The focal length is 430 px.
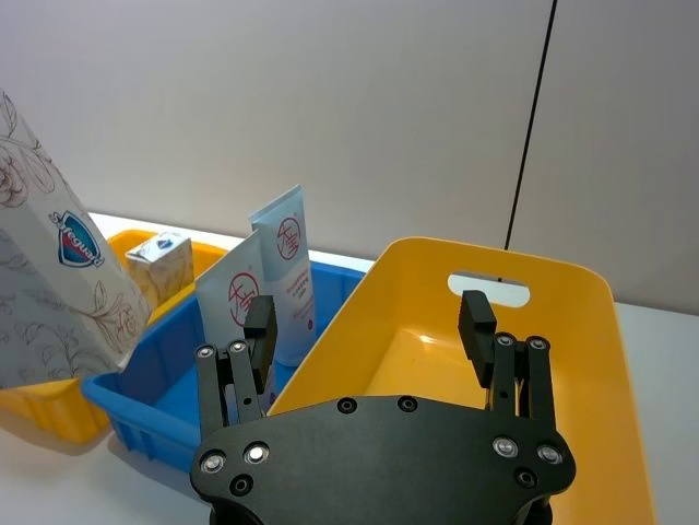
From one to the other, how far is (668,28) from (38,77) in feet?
2.62

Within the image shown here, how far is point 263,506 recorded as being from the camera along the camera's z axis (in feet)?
0.32

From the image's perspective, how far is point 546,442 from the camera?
0.11m

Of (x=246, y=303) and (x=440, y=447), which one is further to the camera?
(x=246, y=303)

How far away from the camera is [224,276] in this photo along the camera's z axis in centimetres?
27.6

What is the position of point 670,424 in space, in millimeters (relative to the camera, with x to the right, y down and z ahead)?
(274, 142, 366)

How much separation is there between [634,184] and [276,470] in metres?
0.48

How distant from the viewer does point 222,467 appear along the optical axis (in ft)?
0.35

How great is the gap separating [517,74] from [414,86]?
105 millimetres

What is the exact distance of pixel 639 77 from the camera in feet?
1.29

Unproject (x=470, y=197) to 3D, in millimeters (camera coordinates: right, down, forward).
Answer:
(142, -76, 514)

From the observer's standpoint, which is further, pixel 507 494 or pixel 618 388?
pixel 618 388

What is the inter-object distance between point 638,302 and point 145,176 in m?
0.71

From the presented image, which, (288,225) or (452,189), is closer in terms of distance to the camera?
(288,225)

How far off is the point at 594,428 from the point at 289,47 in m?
0.47

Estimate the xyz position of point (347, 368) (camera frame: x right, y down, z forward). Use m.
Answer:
(-0.003, 0.084, 0.336)

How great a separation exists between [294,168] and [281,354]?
0.27m

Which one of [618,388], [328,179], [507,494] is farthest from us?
[328,179]

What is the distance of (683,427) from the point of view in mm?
364

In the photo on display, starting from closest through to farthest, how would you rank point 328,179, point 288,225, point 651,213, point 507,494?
point 507,494 < point 288,225 < point 651,213 < point 328,179

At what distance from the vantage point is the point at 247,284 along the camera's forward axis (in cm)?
30.2

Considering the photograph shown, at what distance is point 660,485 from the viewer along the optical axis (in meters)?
0.32

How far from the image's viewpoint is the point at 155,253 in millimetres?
433
